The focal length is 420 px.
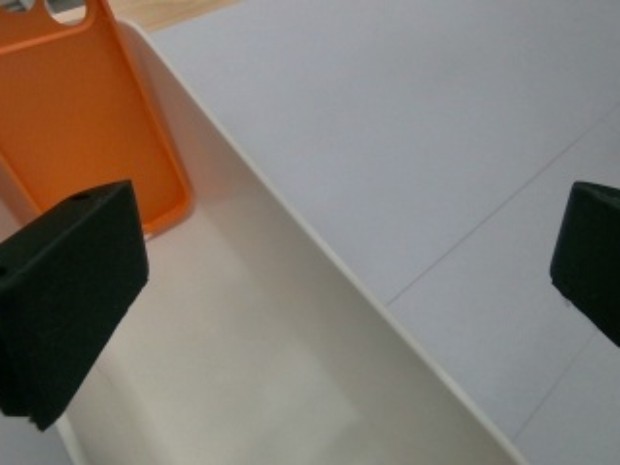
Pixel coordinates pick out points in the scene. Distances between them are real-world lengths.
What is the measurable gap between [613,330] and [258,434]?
16.8 centimetres

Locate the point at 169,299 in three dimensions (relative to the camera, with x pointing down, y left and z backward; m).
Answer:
(0.036, 0.076, -0.231)

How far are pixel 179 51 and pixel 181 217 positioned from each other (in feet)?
0.551

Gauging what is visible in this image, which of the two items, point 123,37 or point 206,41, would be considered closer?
point 123,37

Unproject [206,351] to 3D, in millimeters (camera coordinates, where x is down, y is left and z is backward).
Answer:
(62, 53, -218)

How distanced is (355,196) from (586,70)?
0.285 metres

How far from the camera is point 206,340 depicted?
0.222 m

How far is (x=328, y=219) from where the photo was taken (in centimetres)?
27.0

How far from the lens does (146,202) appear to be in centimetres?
24.5

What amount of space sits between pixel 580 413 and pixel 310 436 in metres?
0.145

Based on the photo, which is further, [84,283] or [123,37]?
[123,37]

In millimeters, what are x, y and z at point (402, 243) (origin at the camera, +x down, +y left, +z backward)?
(7, -59, -266)

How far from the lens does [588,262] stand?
7.9cm

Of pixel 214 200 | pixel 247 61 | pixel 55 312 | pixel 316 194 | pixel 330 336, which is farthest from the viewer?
pixel 247 61

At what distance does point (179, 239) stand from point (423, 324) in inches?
5.92

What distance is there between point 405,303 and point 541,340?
8.1 cm

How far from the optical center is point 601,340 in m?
0.242

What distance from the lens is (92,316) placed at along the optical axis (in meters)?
0.073

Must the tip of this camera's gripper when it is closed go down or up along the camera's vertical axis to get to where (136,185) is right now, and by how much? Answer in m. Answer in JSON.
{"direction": "up", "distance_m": 0.022}

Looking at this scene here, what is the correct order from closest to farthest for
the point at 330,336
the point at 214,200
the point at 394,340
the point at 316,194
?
the point at 394,340 → the point at 330,336 → the point at 214,200 → the point at 316,194

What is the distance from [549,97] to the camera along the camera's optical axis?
0.360m

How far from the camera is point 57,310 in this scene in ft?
0.214

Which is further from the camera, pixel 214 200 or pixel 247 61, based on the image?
pixel 247 61

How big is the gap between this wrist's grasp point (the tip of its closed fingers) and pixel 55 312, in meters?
0.065

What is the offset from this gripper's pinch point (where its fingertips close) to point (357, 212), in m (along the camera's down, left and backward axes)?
(-0.009, -0.024, -0.168)

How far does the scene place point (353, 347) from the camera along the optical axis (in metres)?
0.175

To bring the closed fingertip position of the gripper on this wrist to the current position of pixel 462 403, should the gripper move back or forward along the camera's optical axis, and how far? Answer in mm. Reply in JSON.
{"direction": "forward", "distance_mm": 19}
